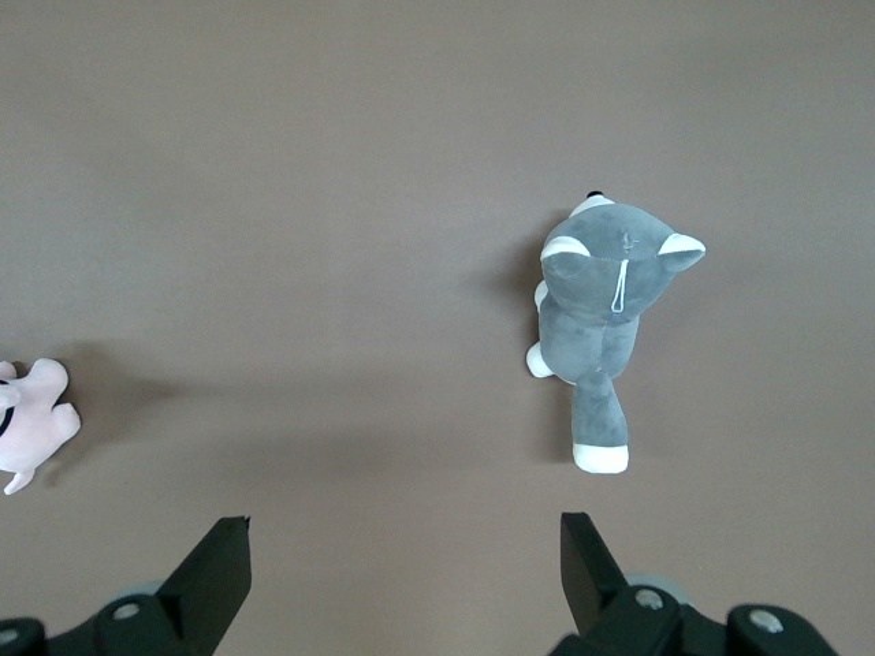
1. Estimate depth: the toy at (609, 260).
Approx. 449mm.
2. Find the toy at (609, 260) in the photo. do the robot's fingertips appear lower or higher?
Lower.
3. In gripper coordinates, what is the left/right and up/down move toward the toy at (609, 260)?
Right: 156mm, up: 85mm.
